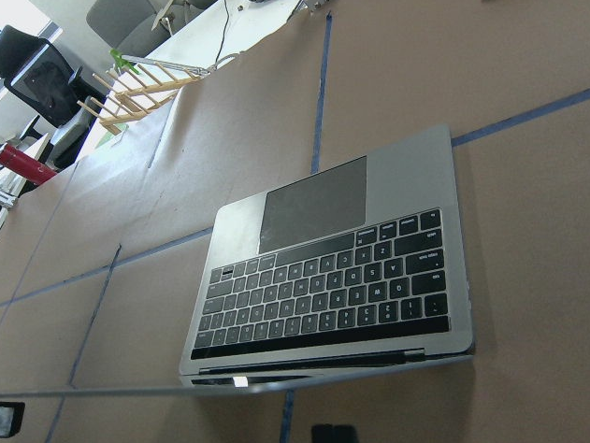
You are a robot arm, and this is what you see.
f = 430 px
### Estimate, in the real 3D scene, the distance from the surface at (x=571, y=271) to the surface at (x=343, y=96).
13.3 in.

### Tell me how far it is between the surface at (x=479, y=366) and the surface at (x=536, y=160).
6.4 in.

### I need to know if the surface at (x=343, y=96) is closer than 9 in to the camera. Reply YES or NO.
NO.

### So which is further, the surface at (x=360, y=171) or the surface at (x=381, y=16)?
The surface at (x=381, y=16).

